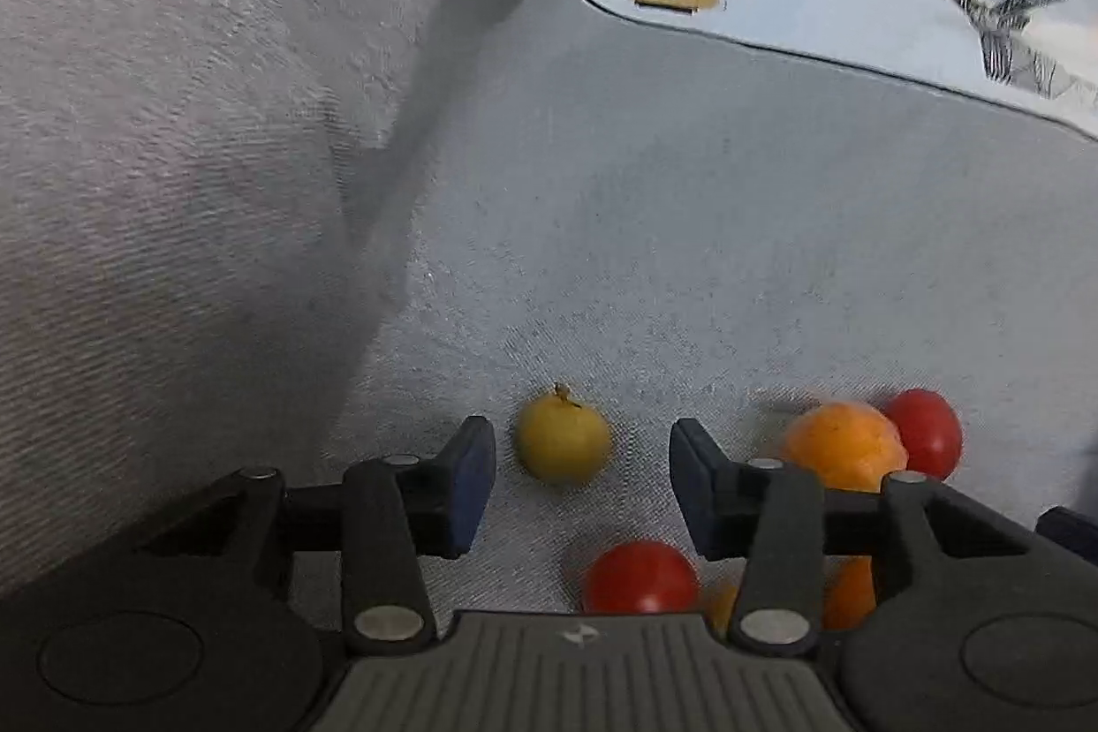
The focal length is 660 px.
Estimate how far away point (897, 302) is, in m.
0.250
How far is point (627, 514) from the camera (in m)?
0.193
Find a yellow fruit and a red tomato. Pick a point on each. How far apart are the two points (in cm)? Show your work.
Yellow fruit: at (562, 443), depth ≈ 18.7 cm
Red tomato: at (641, 577), depth ≈ 16.0 cm
Offset across the image ≈ 3.7 cm
Depth offset = 18.7 - 16.0 = 2.7 cm
Distance = sqrt(offset across the image^2 + depth offset^2) = sqrt(3.7^2 + 2.7^2) = 4.6 cm
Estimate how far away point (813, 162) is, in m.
0.289
